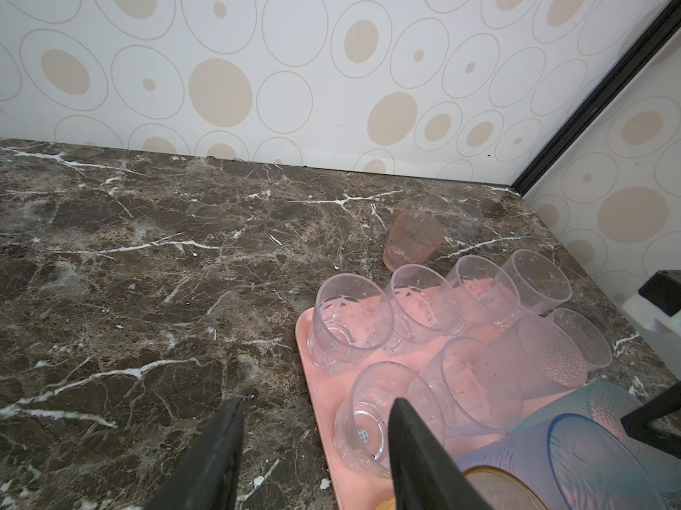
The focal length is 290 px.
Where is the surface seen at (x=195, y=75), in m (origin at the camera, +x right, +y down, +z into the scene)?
(-0.240, -0.276, 0.448)

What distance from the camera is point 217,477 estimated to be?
7.1 cm

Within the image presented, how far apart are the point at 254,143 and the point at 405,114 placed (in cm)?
31.3

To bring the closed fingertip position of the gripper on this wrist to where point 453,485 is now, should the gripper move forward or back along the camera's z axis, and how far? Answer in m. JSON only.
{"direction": "back", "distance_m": 0.029}

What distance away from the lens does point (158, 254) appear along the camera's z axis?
0.36m

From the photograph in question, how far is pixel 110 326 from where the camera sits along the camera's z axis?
295mm

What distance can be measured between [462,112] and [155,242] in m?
0.63

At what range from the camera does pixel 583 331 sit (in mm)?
412

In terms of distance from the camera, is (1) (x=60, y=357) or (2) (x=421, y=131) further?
(2) (x=421, y=131)

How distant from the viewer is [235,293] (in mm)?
366

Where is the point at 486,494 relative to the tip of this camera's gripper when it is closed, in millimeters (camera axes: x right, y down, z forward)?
(99, 88, 93)

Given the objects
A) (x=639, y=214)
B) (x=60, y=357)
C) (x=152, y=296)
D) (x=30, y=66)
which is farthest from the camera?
(x=639, y=214)

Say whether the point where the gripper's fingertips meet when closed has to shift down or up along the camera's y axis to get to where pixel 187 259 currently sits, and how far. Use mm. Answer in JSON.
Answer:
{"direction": "up", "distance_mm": 45}

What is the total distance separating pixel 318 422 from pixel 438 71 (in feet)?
1.92

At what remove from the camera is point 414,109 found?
598 mm

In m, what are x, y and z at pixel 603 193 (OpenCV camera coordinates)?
(0.562, -0.124, 0.676)

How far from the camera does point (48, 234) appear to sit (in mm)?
334

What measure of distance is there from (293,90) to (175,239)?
320 mm

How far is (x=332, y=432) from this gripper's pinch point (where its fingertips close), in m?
0.24

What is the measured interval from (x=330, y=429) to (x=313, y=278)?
0.18 meters

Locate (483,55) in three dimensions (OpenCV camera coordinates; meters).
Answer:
(0.259, -0.344, 0.555)

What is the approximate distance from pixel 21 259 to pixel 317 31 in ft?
1.65

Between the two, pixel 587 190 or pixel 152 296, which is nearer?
pixel 152 296

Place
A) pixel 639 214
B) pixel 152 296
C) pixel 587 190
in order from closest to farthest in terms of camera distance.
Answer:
pixel 152 296 < pixel 639 214 < pixel 587 190

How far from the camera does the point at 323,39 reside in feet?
1.53

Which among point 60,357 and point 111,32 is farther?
point 111,32

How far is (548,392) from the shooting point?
0.32 m
